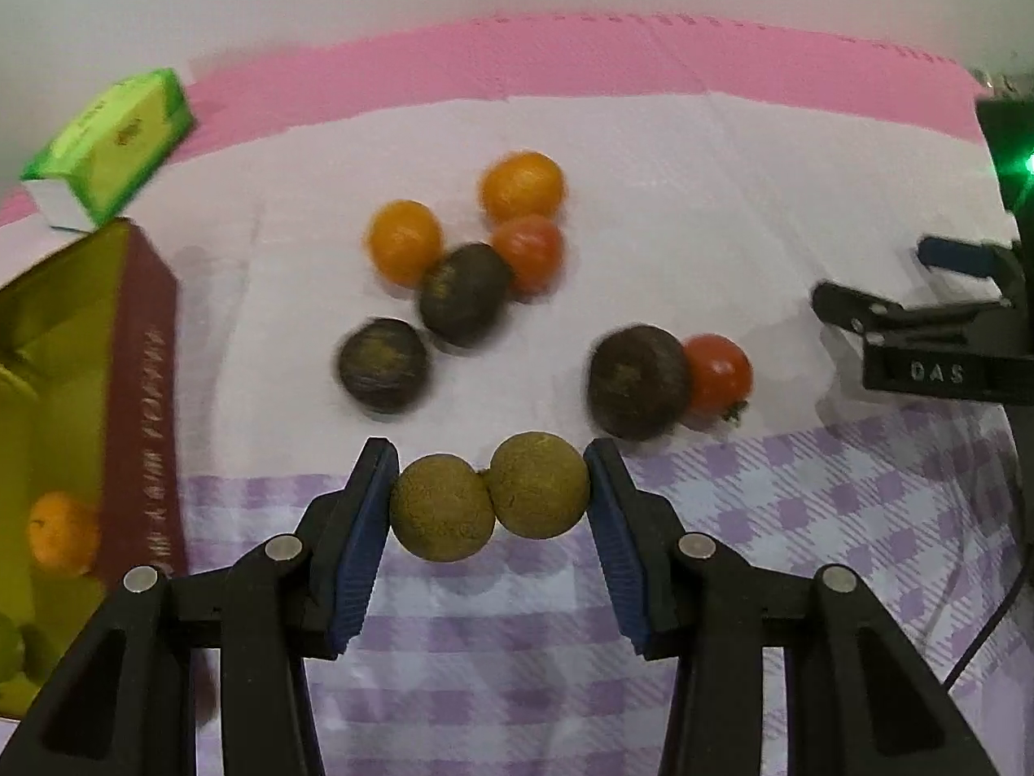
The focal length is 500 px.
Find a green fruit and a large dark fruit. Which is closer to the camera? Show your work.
Green fruit: pixel (536, 476), depth ~ 10.4 cm
Large dark fruit: pixel (641, 381), depth ~ 15.7 cm
Comparison: 10.4 < 15.7
Closer to the camera: green fruit
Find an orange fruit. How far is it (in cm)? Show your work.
Position in the image: (405, 238)
Endpoints: (378, 270), (430, 210)
Apparent span = sqrt((430 - 378)**2 + (270 - 210)**2) = 79 px
Physical span ~ 3.4 cm
Distance from the camera = focal length * physical span / apparent span = 500 * 3.4 / 79 = 21.5 cm
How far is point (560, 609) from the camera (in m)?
0.143
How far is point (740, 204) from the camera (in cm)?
24.2
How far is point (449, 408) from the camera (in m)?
0.187
